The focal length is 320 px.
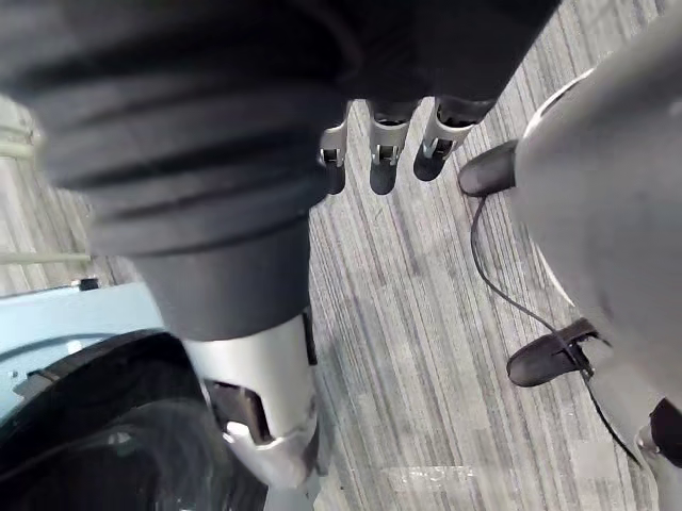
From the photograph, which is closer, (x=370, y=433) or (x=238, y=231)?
(x=238, y=231)

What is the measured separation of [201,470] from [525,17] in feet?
2.024

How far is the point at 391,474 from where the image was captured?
0.709m

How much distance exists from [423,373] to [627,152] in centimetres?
59.2

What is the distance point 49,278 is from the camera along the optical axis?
1.022 metres

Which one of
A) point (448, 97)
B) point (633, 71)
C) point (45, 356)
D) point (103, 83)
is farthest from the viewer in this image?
point (45, 356)

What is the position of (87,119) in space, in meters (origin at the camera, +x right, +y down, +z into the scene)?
(-0.033, -0.020, 0.043)

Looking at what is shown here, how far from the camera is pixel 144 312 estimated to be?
48.6cm

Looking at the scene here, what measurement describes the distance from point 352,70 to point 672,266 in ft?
0.513

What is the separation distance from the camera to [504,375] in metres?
0.611

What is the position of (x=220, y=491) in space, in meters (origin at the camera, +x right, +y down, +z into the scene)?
(-0.181, 0.358, 0.511)

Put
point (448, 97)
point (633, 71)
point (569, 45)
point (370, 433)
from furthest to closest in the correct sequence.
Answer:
point (370, 433) → point (569, 45) → point (633, 71) → point (448, 97)

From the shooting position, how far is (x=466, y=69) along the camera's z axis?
83mm

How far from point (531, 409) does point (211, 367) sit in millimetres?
715

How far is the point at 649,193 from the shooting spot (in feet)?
0.421

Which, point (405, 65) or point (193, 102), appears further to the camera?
point (405, 65)

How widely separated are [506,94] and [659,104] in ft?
1.795

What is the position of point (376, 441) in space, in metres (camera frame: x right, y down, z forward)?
(0.097, 0.386, 0.713)

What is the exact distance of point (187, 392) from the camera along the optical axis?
0.512 metres

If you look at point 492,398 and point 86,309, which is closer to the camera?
point 86,309

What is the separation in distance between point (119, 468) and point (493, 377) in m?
0.624

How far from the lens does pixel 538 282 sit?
0.577 m

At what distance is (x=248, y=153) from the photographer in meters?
0.048
